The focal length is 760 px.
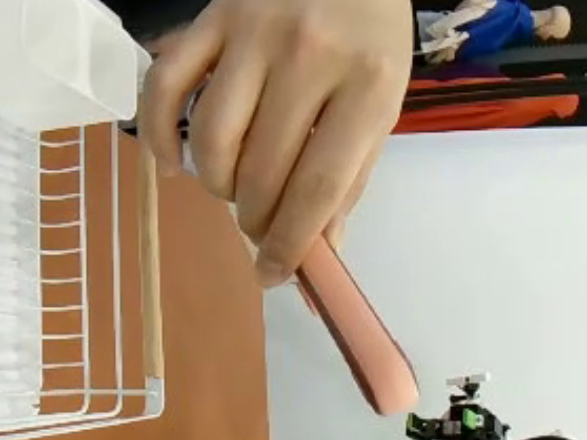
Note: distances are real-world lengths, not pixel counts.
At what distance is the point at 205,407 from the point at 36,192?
1.442 ft

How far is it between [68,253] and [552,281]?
134.6 centimetres

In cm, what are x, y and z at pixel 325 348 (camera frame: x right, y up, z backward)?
(7.8, -31.6, -186.7)

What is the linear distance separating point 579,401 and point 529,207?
48.4cm

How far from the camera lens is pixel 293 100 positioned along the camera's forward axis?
0.316m

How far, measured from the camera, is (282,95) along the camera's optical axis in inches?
12.44

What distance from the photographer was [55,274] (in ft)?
2.270

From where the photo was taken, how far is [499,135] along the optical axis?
6.053 ft

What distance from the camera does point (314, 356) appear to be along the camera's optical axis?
1.873 meters

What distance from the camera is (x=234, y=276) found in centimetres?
116.1

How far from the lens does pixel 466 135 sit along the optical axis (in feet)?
6.033

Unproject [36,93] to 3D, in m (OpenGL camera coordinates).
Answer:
(-0.180, 0.093, -0.516)

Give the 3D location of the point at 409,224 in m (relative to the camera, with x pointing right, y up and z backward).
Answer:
(0.282, -0.007, -1.857)

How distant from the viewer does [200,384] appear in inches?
39.13

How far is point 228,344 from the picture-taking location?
110.2 centimetres

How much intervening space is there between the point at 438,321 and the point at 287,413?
1.463 ft

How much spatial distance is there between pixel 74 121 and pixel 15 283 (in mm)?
155

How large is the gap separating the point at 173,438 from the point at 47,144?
40.2 cm
